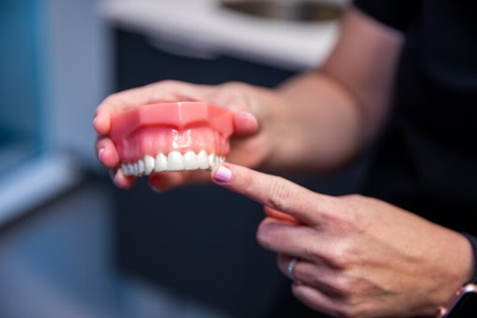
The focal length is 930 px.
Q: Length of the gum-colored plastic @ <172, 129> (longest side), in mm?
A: 68 millimetres.
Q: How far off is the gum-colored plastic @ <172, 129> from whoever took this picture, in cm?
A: 51.2 centimetres.
